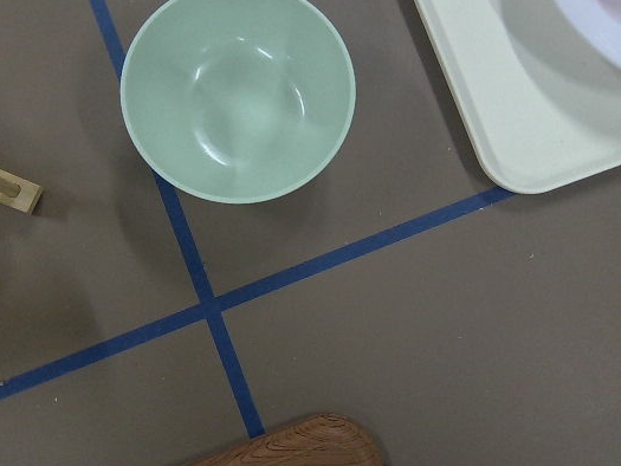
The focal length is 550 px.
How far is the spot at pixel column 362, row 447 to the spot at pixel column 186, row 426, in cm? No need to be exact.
11 cm

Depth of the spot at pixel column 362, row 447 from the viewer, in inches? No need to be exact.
13 in

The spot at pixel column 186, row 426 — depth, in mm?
343 mm

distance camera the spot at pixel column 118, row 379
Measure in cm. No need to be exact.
34 cm

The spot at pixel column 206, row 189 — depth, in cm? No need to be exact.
32 cm

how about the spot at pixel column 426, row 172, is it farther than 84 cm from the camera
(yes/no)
no

